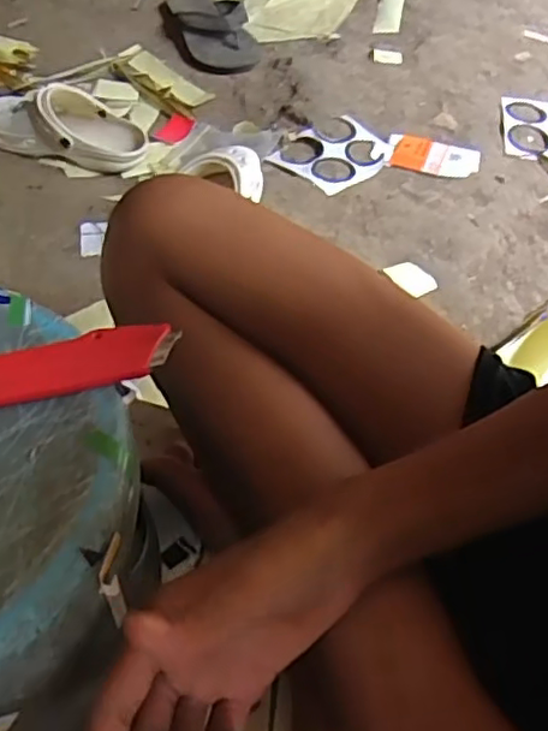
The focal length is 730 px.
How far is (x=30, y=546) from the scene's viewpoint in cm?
32.3

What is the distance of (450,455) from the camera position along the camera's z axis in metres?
0.383

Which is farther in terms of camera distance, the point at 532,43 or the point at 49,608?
the point at 532,43

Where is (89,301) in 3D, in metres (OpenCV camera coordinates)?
(-0.196, -0.069, 0.756)

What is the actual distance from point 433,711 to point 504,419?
14.4 centimetres

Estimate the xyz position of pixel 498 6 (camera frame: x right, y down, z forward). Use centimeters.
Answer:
(36.4, -58.4, 114.3)

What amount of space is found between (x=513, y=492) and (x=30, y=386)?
0.248 m

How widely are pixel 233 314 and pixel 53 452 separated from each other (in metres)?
0.160

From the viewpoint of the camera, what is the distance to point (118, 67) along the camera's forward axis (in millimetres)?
1084

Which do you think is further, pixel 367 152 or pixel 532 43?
pixel 532 43

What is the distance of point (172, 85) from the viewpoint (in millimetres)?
1056

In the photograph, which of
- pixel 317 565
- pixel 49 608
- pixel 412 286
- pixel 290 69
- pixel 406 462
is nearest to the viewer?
pixel 49 608

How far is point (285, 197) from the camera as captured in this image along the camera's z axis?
867 mm

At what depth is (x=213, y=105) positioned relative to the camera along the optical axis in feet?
3.427

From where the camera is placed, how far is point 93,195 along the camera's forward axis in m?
0.887

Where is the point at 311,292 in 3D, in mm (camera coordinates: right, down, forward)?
(24, -48, 468)

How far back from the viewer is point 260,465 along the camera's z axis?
0.446m

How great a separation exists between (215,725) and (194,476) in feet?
0.515

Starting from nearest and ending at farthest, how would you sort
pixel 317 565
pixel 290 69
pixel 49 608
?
1. pixel 49 608
2. pixel 317 565
3. pixel 290 69

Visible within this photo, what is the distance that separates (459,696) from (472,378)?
0.573 feet

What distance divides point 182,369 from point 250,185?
1.428 ft

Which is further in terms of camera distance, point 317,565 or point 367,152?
point 367,152

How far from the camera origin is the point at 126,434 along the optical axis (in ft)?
1.186
